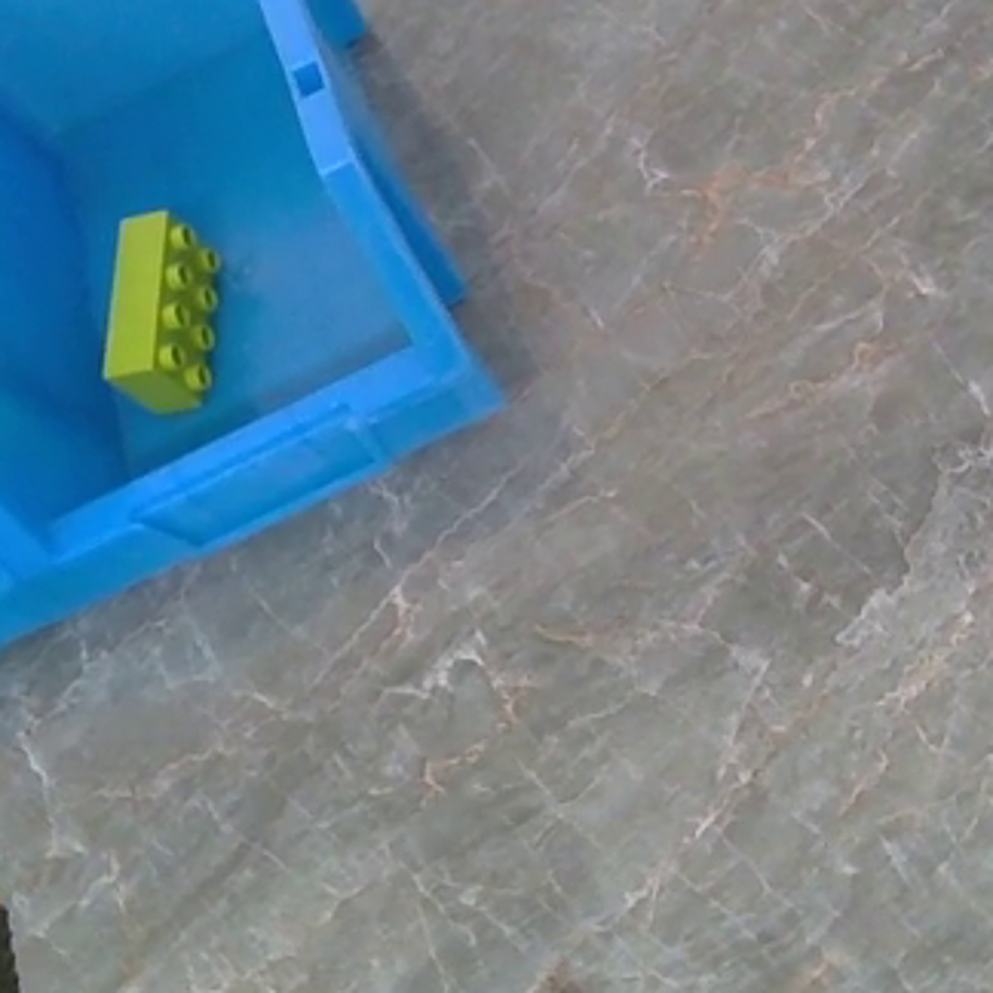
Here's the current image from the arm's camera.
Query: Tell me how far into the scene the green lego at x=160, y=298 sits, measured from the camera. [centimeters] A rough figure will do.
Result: 41
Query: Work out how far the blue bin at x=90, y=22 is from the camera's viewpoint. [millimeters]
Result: 465
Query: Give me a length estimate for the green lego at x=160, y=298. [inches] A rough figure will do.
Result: 3
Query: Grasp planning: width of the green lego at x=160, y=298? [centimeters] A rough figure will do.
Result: 3
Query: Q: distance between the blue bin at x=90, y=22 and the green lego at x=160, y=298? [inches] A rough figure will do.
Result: 5
